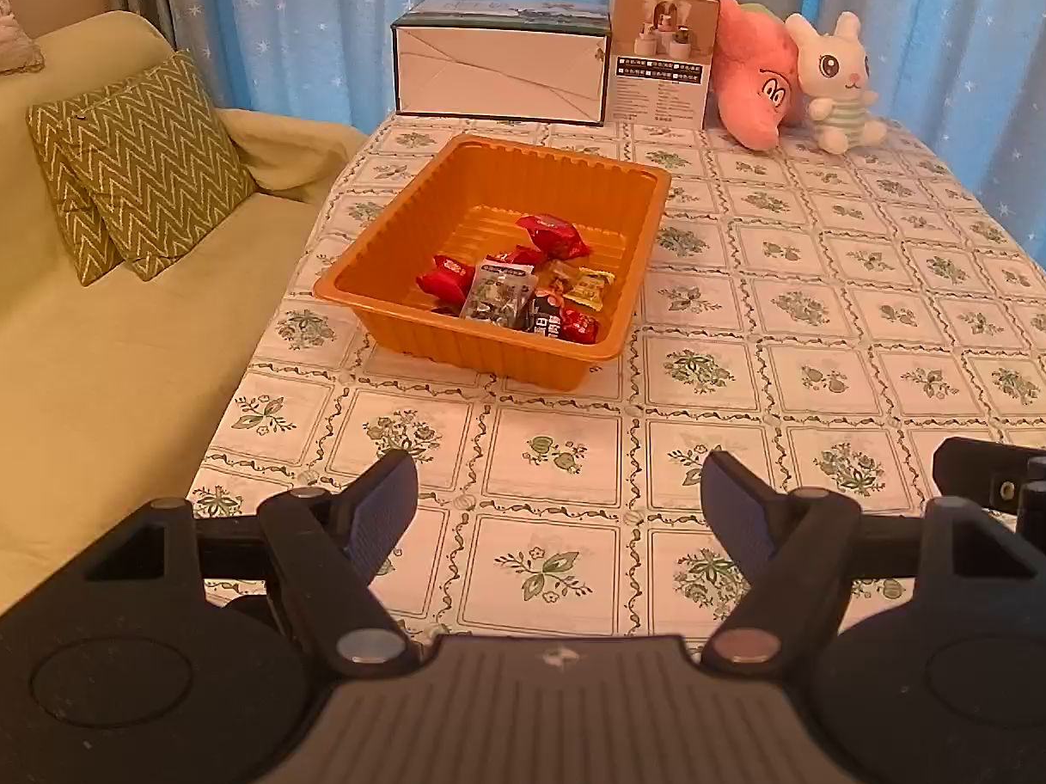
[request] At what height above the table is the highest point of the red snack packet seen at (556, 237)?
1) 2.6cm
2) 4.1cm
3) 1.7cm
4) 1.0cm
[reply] 2
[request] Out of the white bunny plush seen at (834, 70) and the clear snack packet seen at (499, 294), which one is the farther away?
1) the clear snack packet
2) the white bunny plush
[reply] 2
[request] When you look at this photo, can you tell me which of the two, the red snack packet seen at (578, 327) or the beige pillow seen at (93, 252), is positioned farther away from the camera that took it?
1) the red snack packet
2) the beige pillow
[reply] 2
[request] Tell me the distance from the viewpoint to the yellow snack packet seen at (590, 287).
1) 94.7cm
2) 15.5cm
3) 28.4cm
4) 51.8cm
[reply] 4
